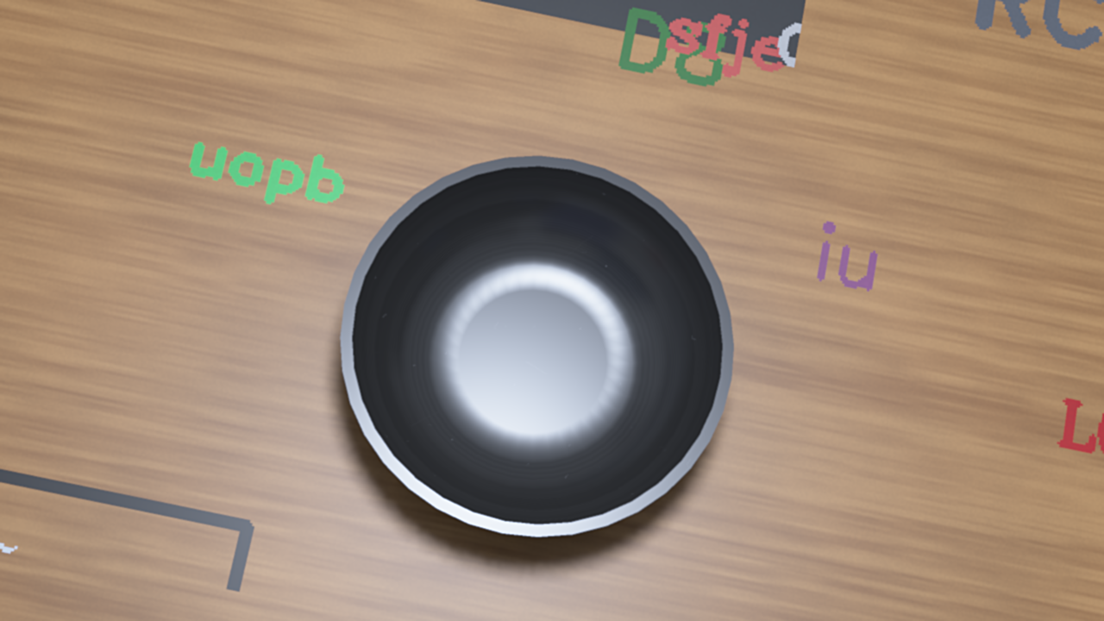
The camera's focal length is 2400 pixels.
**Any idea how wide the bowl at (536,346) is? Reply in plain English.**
For the bowl at (536,346), the width is 103 millimeters.

